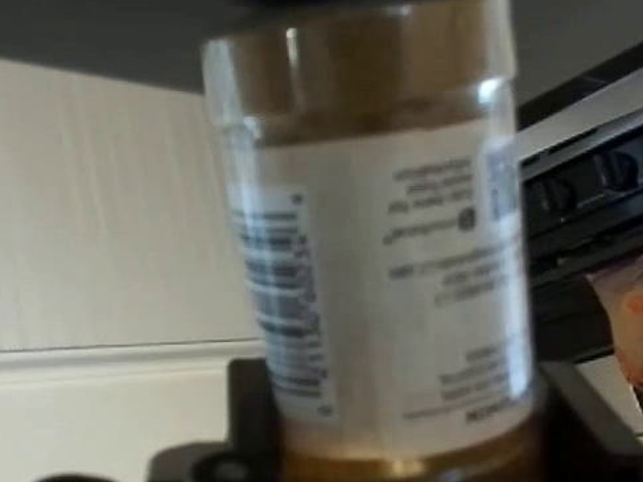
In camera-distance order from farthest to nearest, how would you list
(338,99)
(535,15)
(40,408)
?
(40,408), (535,15), (338,99)

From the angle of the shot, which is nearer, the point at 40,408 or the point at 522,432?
the point at 522,432

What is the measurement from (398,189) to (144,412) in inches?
58.12

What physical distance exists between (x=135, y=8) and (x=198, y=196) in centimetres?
161.0

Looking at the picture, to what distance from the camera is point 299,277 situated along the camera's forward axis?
134 millimetres

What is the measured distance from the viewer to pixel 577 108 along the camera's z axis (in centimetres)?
141.6

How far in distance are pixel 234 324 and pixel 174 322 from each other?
5.05 inches

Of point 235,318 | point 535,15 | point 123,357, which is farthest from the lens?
point 235,318

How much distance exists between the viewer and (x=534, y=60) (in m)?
0.216

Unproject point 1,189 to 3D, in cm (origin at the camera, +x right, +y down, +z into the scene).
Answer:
(-49.8, -8.0, 147.3)

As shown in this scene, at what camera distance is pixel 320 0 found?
0.170 m

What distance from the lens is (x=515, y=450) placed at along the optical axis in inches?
5.60

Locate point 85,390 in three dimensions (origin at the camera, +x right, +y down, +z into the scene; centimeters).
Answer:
(-37.1, 23.4, 147.8)

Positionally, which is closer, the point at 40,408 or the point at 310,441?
the point at 310,441

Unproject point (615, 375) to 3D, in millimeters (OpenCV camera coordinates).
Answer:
(564, 263, 1925)

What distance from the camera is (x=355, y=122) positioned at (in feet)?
0.415

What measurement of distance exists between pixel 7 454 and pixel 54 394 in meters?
0.125

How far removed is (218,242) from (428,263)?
1639 mm

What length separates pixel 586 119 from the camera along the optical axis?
4.618 feet

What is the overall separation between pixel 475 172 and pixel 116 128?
5.243 feet

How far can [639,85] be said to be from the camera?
1346 mm

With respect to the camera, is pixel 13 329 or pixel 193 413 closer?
pixel 13 329

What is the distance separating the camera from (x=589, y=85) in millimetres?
1398
